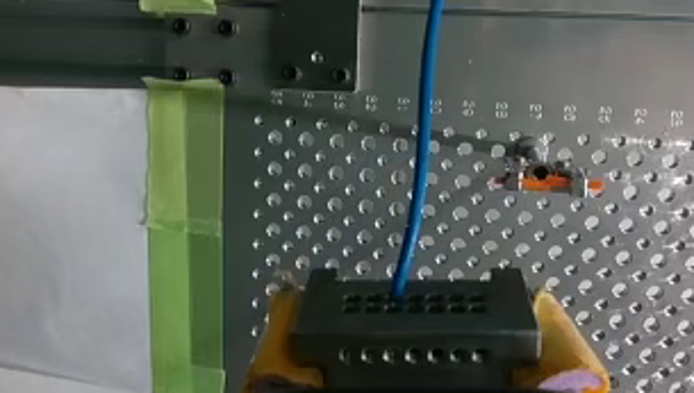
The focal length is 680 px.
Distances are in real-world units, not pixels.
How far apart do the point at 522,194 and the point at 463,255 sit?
53mm

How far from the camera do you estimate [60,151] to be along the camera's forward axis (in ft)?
1.551

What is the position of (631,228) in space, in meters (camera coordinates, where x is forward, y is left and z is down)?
(0.401, -0.171, 0.019)

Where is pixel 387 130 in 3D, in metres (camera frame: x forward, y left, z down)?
(0.424, -0.025, -0.041)

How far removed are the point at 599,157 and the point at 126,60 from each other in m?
0.304

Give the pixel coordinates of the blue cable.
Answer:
(426, 146)

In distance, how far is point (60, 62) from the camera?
469mm

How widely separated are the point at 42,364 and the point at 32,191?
0.123 metres

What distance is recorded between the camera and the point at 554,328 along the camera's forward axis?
4.76 inches

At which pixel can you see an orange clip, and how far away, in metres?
(551, 180), 0.254 metres

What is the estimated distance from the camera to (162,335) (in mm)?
474

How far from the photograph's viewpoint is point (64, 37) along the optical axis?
46.7 cm

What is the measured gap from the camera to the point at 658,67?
0.385 metres

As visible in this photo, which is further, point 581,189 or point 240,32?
point 240,32

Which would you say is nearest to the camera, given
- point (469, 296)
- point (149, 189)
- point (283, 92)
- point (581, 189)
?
point (469, 296)

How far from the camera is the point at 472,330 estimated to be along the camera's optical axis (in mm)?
112

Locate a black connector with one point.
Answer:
(415, 307)

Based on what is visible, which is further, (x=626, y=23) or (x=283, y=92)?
(x=283, y=92)

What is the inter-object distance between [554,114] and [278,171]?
6.87 inches

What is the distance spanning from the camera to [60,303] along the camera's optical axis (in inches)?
19.26
